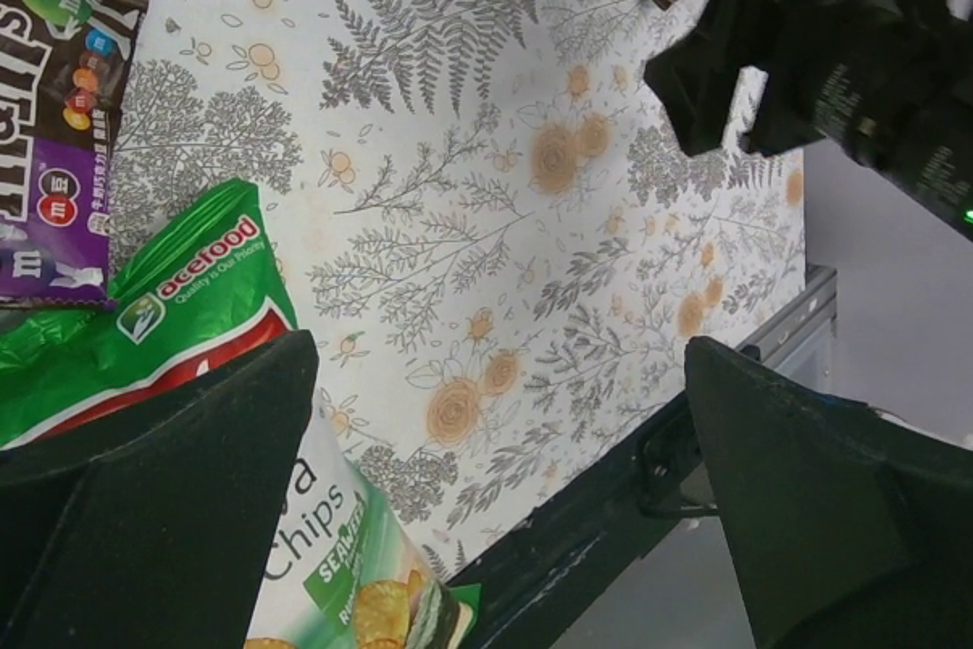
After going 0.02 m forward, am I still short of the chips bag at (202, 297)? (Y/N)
Y
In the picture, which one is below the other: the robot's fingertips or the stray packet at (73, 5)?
the robot's fingertips
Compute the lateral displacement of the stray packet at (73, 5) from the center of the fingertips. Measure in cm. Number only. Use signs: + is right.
-15.3
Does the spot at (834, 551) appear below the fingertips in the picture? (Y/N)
Y
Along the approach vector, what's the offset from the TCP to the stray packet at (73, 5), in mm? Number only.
132
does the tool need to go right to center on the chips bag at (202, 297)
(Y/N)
N
